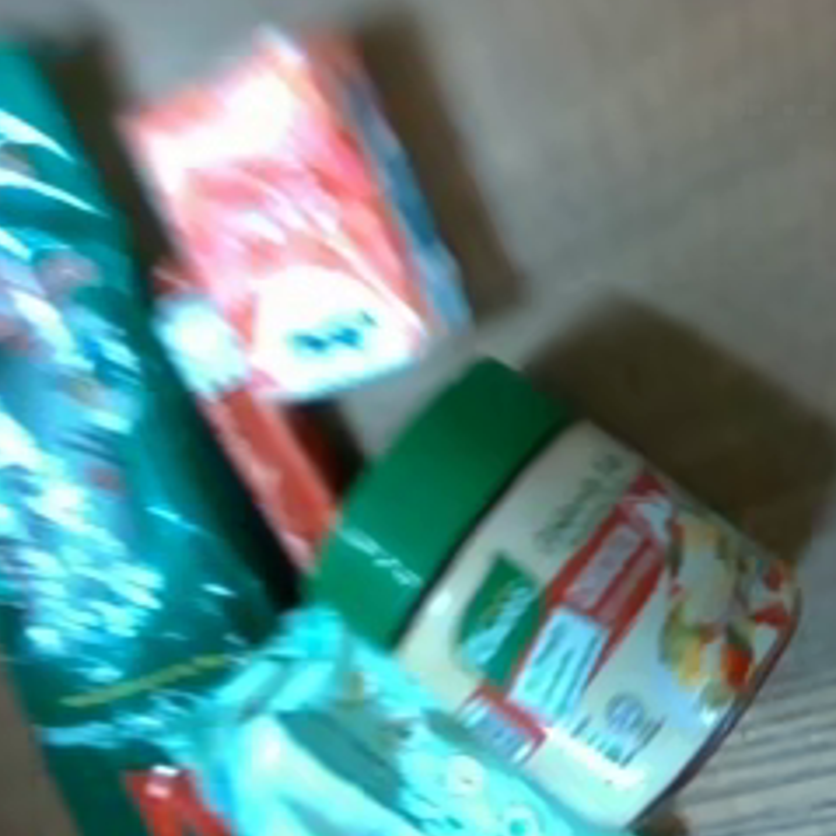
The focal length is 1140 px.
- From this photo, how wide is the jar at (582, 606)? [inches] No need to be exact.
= 3
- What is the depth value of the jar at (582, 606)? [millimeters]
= 211
